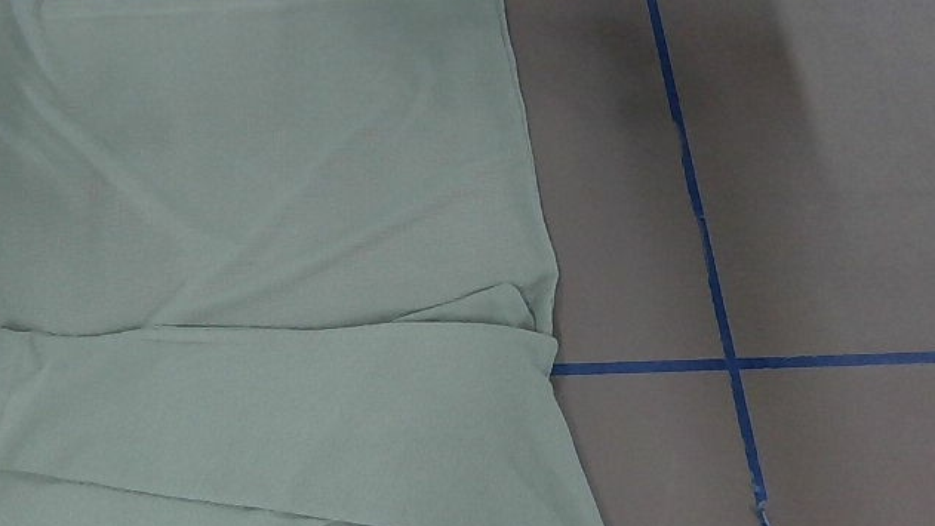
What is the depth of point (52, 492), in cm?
78.5
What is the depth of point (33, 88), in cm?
93.0
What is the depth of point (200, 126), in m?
0.929
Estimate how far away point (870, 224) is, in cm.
92.1
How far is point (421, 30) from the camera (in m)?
0.981
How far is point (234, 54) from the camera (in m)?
0.960
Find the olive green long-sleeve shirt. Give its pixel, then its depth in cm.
(267, 454), 80.1 cm
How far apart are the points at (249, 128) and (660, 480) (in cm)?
45.9
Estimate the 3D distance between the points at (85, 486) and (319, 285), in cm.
24.9
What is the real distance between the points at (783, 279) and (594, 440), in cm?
23.2
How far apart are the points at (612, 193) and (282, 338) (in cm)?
33.0
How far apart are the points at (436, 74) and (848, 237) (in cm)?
39.8
